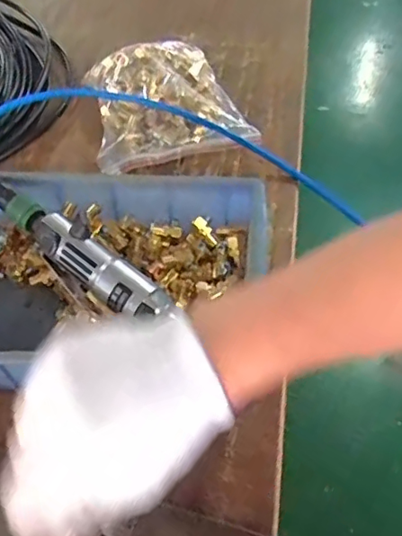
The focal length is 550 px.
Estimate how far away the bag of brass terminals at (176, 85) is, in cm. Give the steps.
Edge pixels: (97, 164), (257, 129)
Physical size: about 21.1 cm
Size in pixels = sqrt((257 - 97)^2 + (164 - 129)^2) = 164 px
Depth = focal length * physical size / size in pixels = 550 * 21.1 / 164 = 70.8 cm
